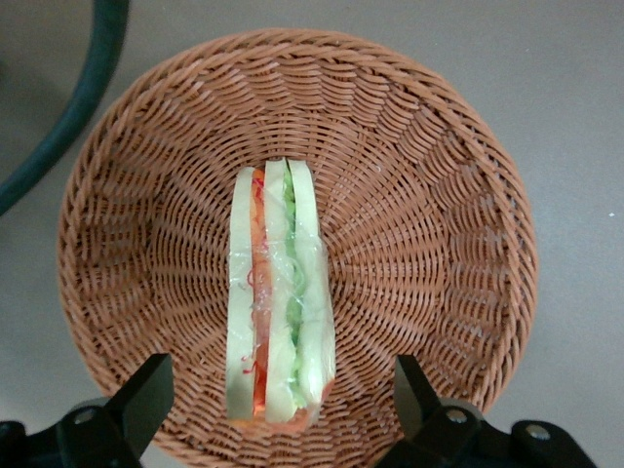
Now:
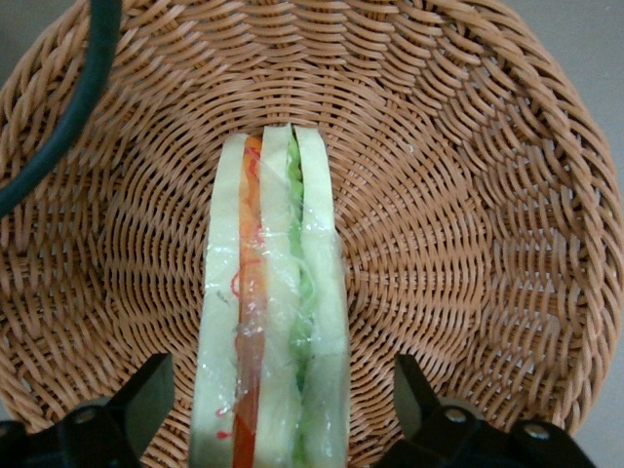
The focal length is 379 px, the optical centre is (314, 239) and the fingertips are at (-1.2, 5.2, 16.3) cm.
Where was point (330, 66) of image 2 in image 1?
[313, 110]
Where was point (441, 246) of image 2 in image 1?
[407, 242]
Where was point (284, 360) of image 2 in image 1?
[283, 324]
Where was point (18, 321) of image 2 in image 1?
[95, 314]
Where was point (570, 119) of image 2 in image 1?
[485, 146]
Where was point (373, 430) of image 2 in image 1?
[367, 390]
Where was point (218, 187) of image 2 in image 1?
[235, 210]
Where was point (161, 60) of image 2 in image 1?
[188, 118]
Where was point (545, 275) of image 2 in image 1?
[484, 260]
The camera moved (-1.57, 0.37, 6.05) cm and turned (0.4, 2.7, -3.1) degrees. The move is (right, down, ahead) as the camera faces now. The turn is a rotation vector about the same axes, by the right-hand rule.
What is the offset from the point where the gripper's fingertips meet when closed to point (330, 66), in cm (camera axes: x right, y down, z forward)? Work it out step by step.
In image 1: (313, 110)
Lens distortion: small
Corrected for the turn = (313, 110) rotated by (-0.4, -2.7, 3.1) degrees = (302, 112)
Shift in y = 112 − 66 = 46 px
Pixels from centre = 112 − 239 = -127 px
Depth = (focal length × move down − pixels from centre × move ahead) ÷ shift = (379 × 0.37 − (-127) × 6.05) ÷ 46 = (140.23 − (-768.35)) ÷ 46 = 908.58 ÷ 46 = 19.8 cm
Right of the camera = (x − centre x) × depth ÷ focal length = (330 − 314) × 19.8 ÷ 379 = 0.8 cm
Down from the camera = (y − centre y) × depth ÷ focal length = (66 − 239) × 19.8 ÷ 379 = -9.0 cm
From the fingertips = (right, down, depth) − fingertips = (0.8, -9.0, 19.8) − (-1.2, 5.2, 16.3) = (2.0, -14.2, 3.5) cm
Would the fingertips close on that exact spot? no
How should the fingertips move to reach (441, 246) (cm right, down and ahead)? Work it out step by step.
In image 1: (407, 242)
Lens distortion: small
Corrected for the turn = (407, 242) rotated by (-0.4, -2.7, 3.1) degrees = (388, 249)
Shift in x = 388 − 441 = -53 px
Pixels from centre = 388 − 314 = 74 px
Depth = (focal length × move right − pixels from centre × move ahead) ÷ shift = (379 × (-1.57) − 74 × 6.05) ÷ (-53) = (-595.03 − 447.7) ÷ (-53) = -1042.73 ÷ (-53) = 19.7 cm
Right of the camera = (x − centre x) × depth ÷ focal length = (441 − 314) × 19.7 ÷ 379 = 6.6 cm
Down from the camera = (y − centre y) × depth ÷ focal length = (246 − 239) × 19.7 ÷ 379 = 0.4 cm
From the fingertips = (right, down, depth) − fingertips = (6.6, 0.4, 19.7) − (-1.2, 5.2, 16.3) = (7.8, -4.8, 3.4) cm
Would the fingertips close on that exact spot? no
